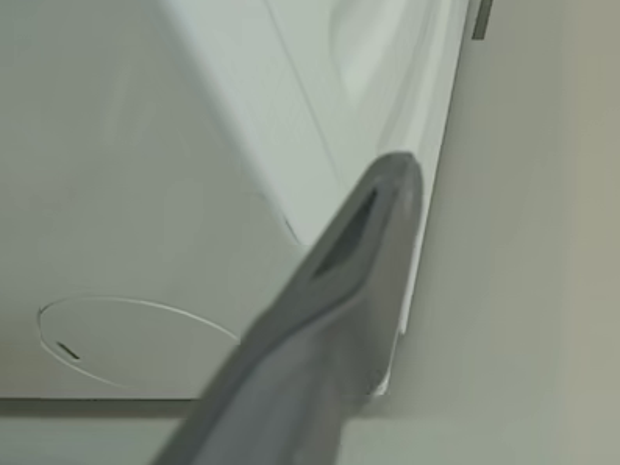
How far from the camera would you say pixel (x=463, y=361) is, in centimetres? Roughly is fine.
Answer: Roughly 47 centimetres
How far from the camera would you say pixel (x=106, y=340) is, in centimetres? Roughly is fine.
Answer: Roughly 43 centimetres
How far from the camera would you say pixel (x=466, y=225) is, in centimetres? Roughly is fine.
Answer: Roughly 54 centimetres
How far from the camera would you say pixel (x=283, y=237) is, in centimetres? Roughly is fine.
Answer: Roughly 33 centimetres
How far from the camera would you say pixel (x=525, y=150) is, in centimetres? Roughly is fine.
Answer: Roughly 57 centimetres
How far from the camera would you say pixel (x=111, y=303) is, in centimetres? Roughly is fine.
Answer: Roughly 40 centimetres
